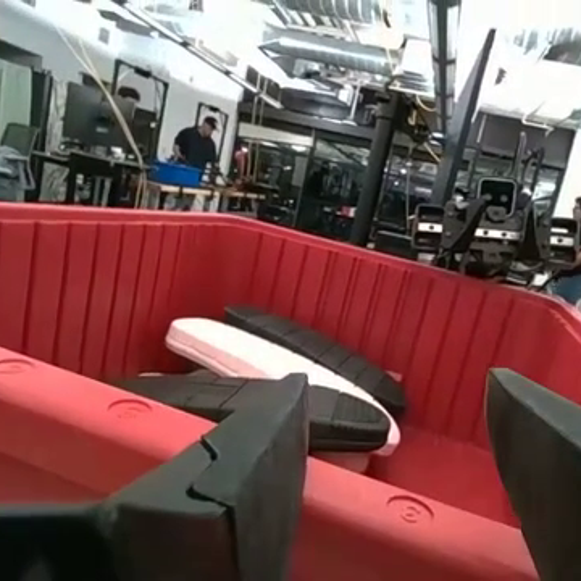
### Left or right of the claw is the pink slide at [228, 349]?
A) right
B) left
B)

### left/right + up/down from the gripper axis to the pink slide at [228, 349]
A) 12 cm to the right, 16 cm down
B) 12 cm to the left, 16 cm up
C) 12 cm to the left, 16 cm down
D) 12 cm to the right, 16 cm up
C)

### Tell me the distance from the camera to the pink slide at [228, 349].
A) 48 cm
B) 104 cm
A)

